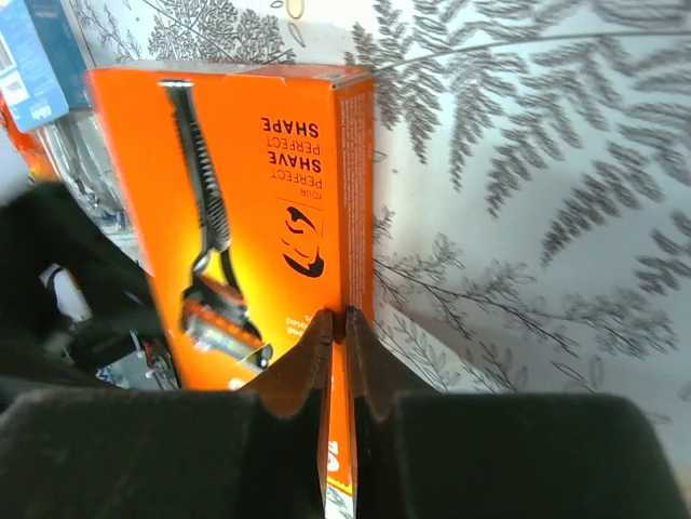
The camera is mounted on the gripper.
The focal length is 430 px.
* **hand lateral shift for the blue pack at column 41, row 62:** Left by 7.9 in
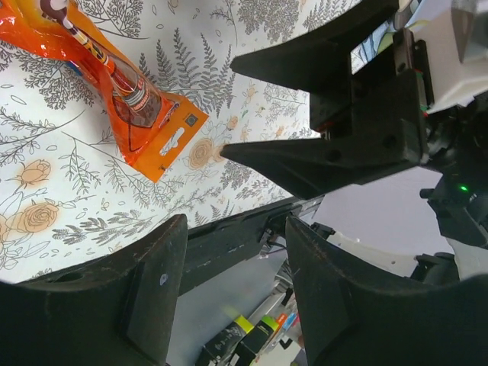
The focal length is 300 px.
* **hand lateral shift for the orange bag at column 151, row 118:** Left by 2.3 in
